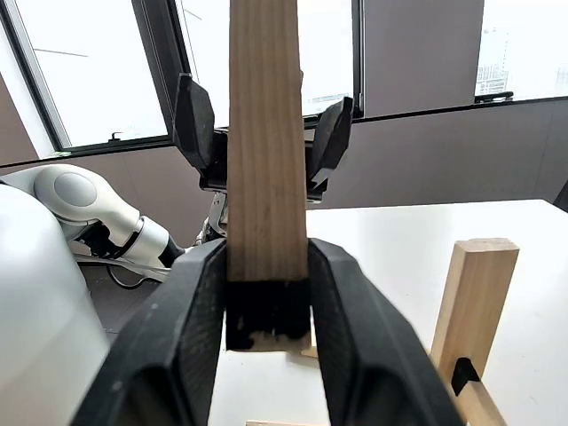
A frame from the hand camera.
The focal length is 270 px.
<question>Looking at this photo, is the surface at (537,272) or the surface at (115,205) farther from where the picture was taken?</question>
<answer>the surface at (537,272)</answer>
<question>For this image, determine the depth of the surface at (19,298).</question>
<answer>around 0.233 m</answer>
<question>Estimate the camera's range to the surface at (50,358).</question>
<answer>around 0.250 m</answer>
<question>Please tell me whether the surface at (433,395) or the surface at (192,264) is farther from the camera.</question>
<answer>the surface at (192,264)</answer>
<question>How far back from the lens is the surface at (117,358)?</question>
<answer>around 0.053 m</answer>
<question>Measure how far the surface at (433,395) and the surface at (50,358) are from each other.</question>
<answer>around 0.327 m</answer>
